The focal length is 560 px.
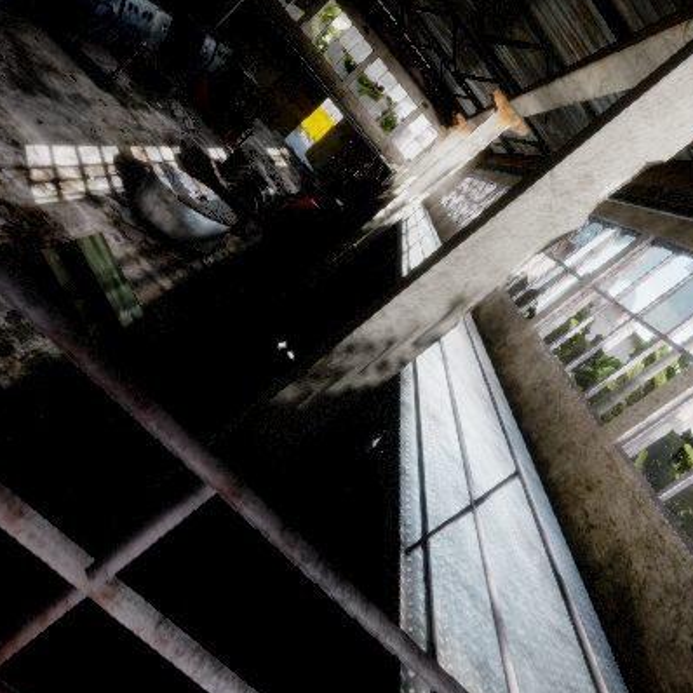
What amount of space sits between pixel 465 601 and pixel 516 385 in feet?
20.1

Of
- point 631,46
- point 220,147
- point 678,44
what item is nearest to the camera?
point 678,44

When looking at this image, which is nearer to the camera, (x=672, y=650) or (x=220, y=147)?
(x=672, y=650)

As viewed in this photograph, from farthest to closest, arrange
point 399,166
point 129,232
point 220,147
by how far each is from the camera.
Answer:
point 399,166 > point 220,147 > point 129,232

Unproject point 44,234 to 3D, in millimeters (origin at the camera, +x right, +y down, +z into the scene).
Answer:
(-4735, -1817, 9446)

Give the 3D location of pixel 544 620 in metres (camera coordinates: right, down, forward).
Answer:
(1.26, 1.72, 3.46)

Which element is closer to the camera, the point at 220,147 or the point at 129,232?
the point at 129,232

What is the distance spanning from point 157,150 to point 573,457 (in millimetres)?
14128

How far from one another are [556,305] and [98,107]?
12335 mm

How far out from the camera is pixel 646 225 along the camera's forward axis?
9404 millimetres

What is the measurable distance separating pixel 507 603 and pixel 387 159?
3393 cm

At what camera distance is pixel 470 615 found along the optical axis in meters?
2.72

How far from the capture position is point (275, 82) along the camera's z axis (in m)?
33.9

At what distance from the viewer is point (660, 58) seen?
17.1 feet

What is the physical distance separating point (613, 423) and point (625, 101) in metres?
3.73

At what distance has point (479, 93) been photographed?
24689 millimetres

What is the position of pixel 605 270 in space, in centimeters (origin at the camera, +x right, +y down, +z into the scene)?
(457, -133, 926)

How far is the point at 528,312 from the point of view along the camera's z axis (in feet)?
202

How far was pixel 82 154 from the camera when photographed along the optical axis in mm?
12275

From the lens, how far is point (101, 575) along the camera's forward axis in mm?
861

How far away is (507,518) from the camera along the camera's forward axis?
4294mm

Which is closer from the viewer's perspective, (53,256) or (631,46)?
(631,46)

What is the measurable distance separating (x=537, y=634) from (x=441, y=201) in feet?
109
